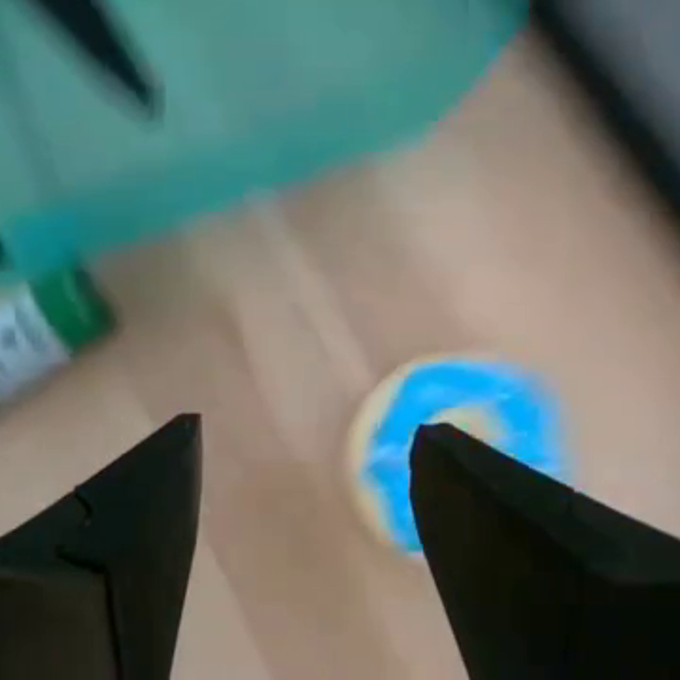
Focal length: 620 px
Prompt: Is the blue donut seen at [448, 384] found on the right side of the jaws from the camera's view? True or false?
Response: True.

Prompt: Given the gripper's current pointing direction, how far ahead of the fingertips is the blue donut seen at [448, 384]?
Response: About 12.1 cm.

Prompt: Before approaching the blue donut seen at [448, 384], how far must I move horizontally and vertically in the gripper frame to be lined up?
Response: 6.4 cm right, then 4.5 cm down.

